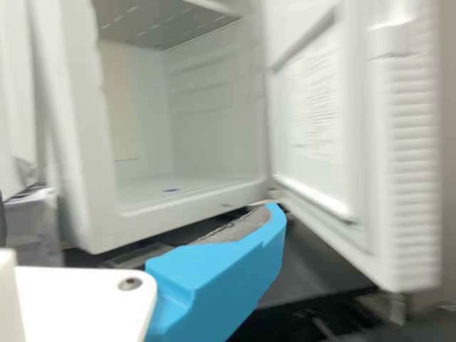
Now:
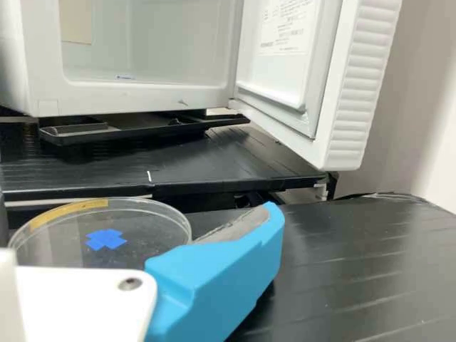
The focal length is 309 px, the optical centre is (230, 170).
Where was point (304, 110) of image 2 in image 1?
[354, 221]
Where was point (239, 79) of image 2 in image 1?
[276, 173]
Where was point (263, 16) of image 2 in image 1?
[291, 120]
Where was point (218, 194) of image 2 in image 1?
[277, 316]
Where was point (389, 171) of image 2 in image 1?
out of view
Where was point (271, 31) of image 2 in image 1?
[302, 135]
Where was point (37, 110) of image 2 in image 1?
[97, 247]
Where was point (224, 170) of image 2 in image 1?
[278, 284]
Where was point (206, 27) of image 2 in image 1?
[238, 130]
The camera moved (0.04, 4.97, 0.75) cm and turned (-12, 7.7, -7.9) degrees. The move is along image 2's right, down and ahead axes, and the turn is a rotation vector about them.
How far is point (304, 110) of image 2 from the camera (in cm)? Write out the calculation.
Same point in image 1: (354, 221)
Lens distortion: small
Without the rotation = (354, 221) rotated by (12, -7.7, 7.9) degrees = (303, 168)
Disparity in y = 168 − 110 = 58 px
Pixels from centre = 168 − 170 = -2 px
Depth = (focal length × move down − pixels from centre × move ahead) ÷ disparity = (309 × 4.97 − (-2) × 0.75) ÷ 58 = (1535.73 − (-1.5)) ÷ 58 = 1537.23 ÷ 58 = 26.5 cm
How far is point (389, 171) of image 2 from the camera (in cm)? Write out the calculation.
Same point in image 1: out of view, so can't triangulate
Estimated depth ≈ 32.3 cm
